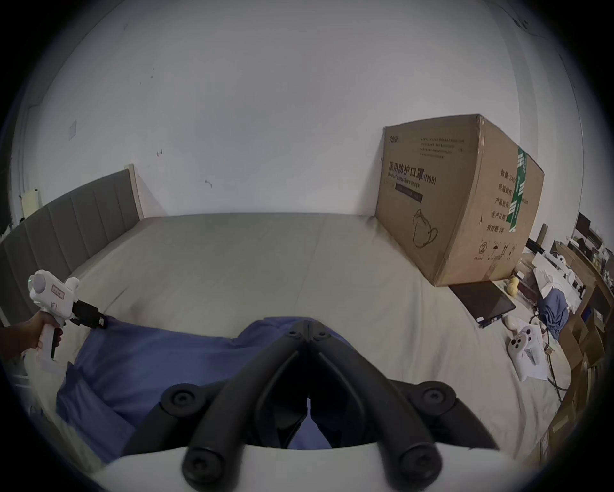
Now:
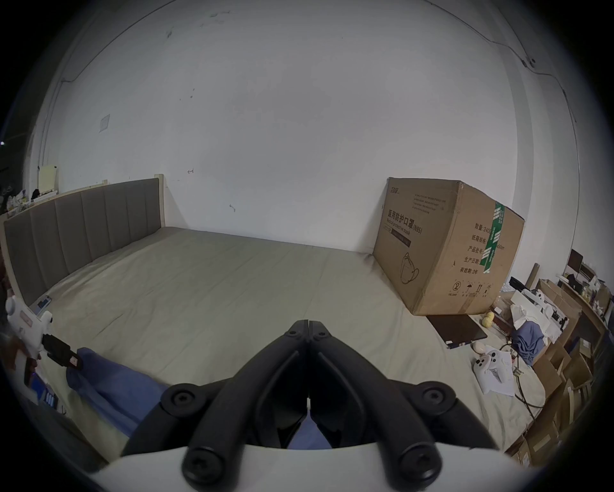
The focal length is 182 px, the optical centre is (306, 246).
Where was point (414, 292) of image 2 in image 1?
[434, 257]
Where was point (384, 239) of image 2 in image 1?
[387, 197]
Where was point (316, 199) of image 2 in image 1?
[303, 158]
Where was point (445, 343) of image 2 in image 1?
[476, 321]
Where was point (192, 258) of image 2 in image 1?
[165, 248]
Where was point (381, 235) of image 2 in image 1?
[383, 193]
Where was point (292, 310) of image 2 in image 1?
[281, 297]
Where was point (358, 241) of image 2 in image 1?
[357, 203]
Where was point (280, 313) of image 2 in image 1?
[264, 303]
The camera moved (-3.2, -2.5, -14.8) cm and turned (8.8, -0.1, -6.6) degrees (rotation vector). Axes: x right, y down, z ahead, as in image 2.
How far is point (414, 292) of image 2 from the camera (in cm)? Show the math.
Match in image 1: (434, 257)
Lens distortion: too large to triangulate
Depth: about 60.0 cm
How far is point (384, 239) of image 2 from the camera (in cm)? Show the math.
Match in image 1: (387, 197)
Lens distortion: too large to triangulate
Depth: about 97.7 cm
